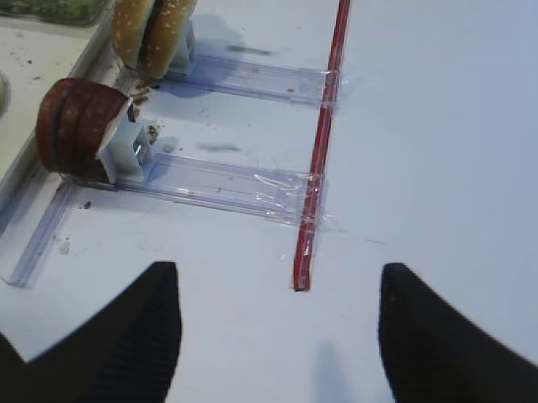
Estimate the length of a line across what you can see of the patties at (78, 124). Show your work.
True size ≈ 6.0 cm
Endpoints: (67, 173), (89, 81)
Apparent size = √((89 − 67)² + (173 − 81)²) = 95 px
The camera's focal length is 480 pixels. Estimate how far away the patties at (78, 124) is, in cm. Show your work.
Distance from the camera = focal length × true size / apparent size = 480 × 6.0 / 95 = 30.3 cm
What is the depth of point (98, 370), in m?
0.073
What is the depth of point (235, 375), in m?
0.267
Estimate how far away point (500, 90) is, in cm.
40.8
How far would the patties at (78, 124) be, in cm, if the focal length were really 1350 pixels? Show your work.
Distance from the camera = focal length × true size / apparent size = 1350 × 6.0 / 95 = 85.3 cm
